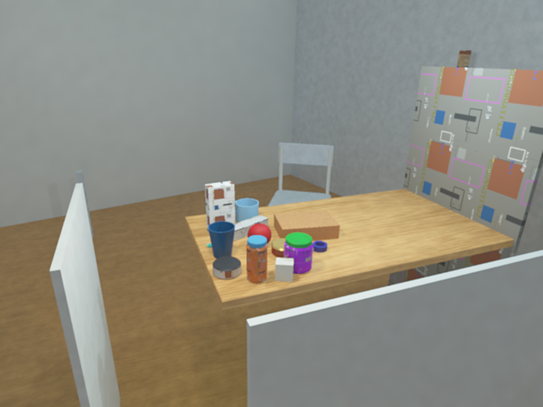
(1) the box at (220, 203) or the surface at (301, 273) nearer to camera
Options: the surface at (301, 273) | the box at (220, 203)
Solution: the surface at (301, 273)
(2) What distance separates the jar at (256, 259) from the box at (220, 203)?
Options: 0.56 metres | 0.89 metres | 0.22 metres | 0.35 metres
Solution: 0.35 metres
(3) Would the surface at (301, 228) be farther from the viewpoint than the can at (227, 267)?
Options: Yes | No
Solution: Yes
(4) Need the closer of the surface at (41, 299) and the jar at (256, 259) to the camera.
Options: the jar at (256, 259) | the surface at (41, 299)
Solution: the jar at (256, 259)
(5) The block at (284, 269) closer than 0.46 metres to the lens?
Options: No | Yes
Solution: No
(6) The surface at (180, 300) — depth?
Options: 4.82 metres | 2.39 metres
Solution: 2.39 metres
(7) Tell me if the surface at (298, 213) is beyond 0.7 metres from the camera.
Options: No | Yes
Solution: Yes
